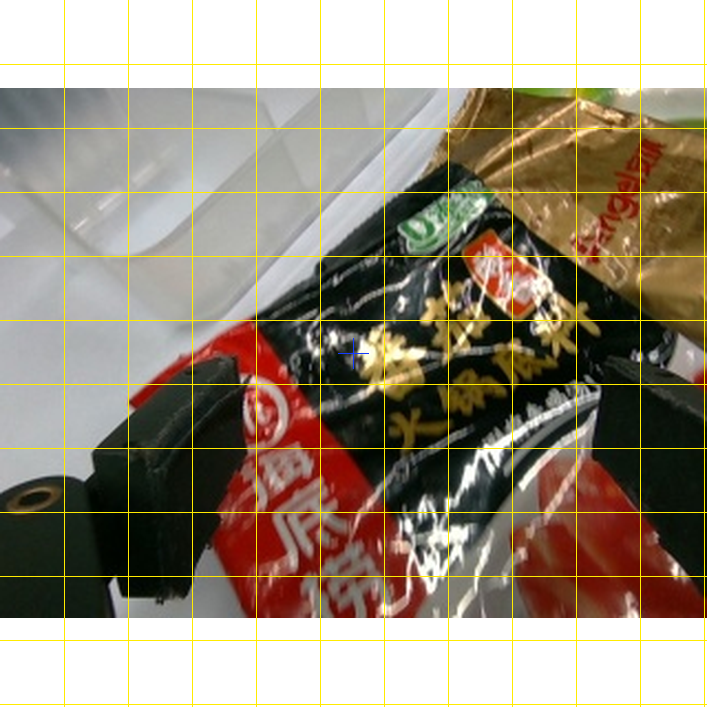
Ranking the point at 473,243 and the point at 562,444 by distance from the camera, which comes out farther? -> The point at 473,243 sits farther back.
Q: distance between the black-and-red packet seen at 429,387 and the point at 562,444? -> About 4.2 cm.
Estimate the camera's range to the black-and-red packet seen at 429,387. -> Depth: 14.9 cm.
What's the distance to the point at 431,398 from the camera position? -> Approximately 14.5 cm.
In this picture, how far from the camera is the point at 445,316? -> The depth is 15.8 cm.
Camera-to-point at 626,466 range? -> The camera is 8.0 cm from the point at 626,466.
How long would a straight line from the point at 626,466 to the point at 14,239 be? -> About 33.7 cm.
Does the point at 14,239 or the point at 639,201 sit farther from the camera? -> Looks like the point at 14,239.
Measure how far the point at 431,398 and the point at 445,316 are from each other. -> Best guess: 3.0 cm.
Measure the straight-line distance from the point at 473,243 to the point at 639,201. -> Just about 6.3 cm.
